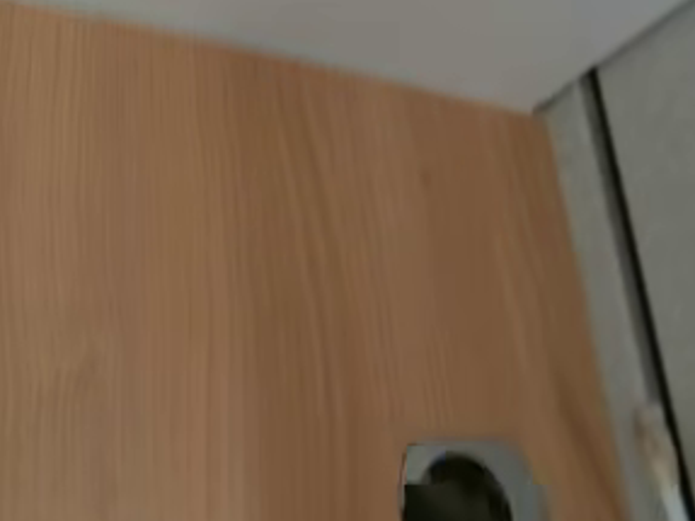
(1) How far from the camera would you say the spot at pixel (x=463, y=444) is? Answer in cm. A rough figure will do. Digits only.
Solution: 45
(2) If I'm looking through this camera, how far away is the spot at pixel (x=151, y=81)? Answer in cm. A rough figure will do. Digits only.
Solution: 43
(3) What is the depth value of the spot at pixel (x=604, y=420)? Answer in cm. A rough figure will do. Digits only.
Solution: 50
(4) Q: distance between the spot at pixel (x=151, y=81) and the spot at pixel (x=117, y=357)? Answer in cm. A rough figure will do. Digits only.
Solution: 13
